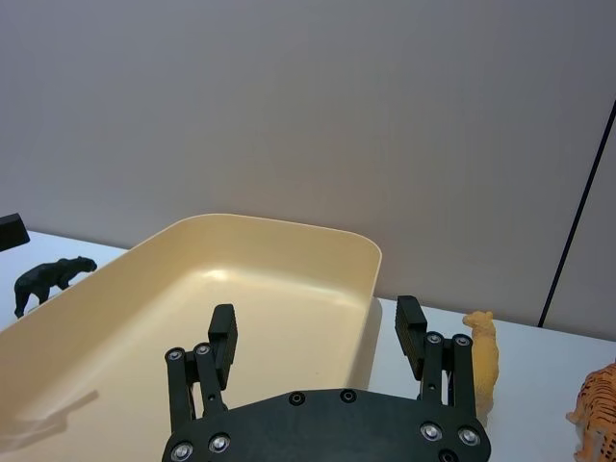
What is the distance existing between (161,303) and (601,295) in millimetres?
460

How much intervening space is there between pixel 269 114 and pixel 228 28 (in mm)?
92

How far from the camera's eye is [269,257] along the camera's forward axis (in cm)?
46.7

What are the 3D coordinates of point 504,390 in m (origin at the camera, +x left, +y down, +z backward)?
(-0.175, 0.141, -0.332)

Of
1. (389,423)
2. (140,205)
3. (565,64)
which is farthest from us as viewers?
(140,205)

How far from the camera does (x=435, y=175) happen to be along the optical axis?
0.377 metres

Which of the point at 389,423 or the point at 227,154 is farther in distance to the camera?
the point at 227,154

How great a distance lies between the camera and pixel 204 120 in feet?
1.425

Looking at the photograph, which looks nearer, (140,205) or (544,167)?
(544,167)

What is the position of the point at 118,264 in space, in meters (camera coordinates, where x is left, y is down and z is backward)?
(0.187, 0.033, -0.375)

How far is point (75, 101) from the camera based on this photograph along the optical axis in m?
0.480

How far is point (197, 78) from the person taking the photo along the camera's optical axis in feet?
1.360

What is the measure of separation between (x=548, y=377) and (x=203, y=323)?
0.342 metres

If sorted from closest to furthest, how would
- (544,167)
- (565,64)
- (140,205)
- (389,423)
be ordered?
(389,423) < (565,64) < (544,167) < (140,205)

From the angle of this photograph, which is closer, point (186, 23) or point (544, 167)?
point (544, 167)

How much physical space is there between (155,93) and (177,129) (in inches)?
1.82

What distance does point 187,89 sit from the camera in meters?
0.424

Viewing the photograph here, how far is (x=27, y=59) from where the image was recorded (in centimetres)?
47.4

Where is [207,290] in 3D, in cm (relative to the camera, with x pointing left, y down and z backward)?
(12.1, 7.2, -46.4)

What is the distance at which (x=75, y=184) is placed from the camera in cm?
54.5

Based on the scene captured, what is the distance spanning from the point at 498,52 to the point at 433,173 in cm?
11.7

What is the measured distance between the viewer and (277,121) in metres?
0.407

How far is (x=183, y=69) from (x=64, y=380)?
329 millimetres
